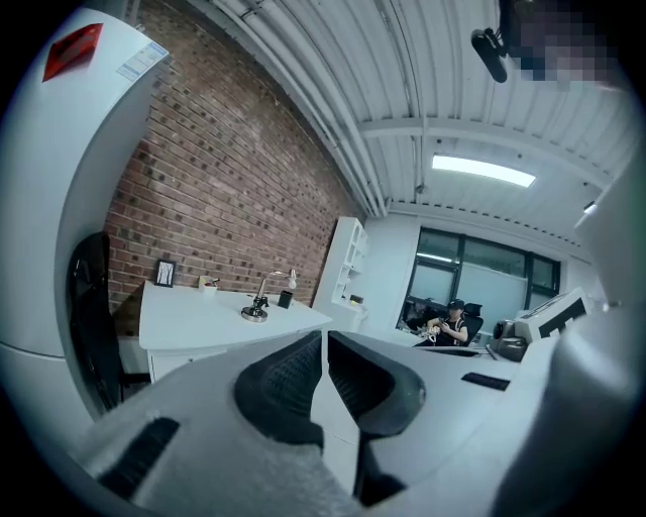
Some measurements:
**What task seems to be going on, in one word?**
unclear

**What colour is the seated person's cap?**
black

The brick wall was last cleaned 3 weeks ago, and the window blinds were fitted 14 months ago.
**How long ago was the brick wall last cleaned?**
The brick wall was last cleaned 3 weeks ago.

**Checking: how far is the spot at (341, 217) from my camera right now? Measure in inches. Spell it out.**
Eighty-three inches.

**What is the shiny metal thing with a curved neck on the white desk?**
a desk lamp

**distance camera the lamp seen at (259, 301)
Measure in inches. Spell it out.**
Thirty-one inches.

